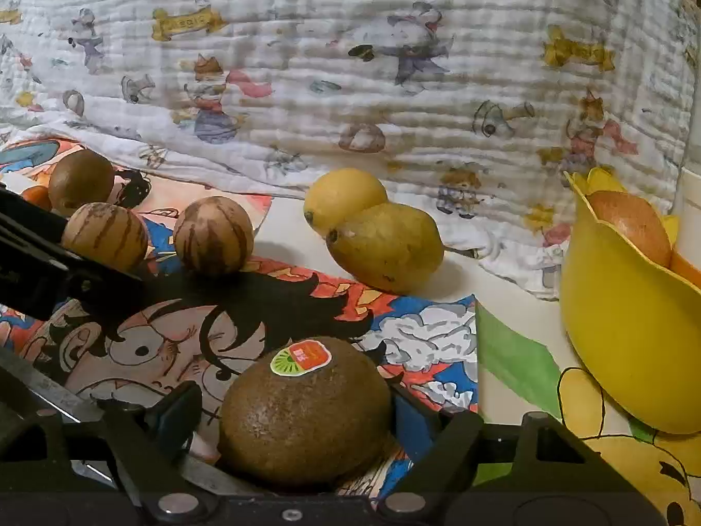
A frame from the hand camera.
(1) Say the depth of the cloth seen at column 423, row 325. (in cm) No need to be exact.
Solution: 22
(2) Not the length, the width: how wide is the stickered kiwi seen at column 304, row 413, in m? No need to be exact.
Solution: 0.06
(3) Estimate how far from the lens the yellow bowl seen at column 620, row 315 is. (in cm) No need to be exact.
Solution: 15
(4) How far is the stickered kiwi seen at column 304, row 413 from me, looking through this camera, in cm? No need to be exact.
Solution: 13
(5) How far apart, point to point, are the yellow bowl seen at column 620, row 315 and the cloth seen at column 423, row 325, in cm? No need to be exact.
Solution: 12
